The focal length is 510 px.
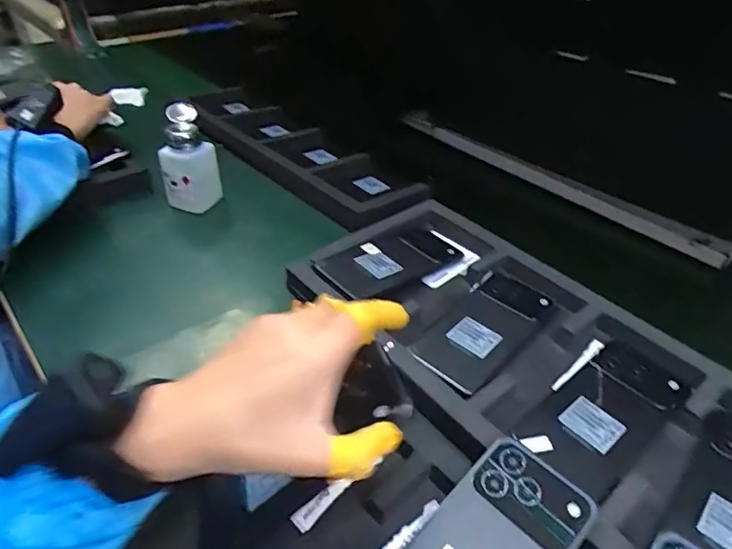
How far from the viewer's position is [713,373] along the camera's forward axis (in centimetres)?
44.1

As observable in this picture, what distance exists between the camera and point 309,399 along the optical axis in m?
0.269

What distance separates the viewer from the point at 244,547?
33.5 cm

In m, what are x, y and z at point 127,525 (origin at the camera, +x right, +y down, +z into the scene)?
(-0.134, 0.141, 0.287)

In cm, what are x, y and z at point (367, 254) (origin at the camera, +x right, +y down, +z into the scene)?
(0.1, -2.1, 54.6)

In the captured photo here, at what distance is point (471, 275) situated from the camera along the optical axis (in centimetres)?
54.7

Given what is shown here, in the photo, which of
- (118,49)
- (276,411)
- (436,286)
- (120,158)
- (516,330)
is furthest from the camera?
(118,49)

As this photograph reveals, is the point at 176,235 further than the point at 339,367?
Yes

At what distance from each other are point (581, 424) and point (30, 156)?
617 mm

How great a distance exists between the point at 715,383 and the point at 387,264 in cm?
31.1

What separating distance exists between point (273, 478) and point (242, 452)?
74 mm

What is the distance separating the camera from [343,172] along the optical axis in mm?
704

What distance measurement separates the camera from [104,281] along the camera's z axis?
23.84 inches

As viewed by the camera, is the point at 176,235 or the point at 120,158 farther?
the point at 120,158

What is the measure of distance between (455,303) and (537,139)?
3.200ft

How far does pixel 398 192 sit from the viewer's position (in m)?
0.672

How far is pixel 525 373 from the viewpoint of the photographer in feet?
1.479

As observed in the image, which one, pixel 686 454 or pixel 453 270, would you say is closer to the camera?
pixel 686 454

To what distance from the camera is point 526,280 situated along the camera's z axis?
54.0 cm

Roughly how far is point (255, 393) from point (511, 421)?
0.236 meters

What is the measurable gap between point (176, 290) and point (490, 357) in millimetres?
390

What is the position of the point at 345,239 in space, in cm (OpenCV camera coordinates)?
(-2.3, -3.9, 57.4)

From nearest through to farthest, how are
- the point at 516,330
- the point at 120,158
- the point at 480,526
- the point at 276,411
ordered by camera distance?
the point at 276,411, the point at 480,526, the point at 516,330, the point at 120,158
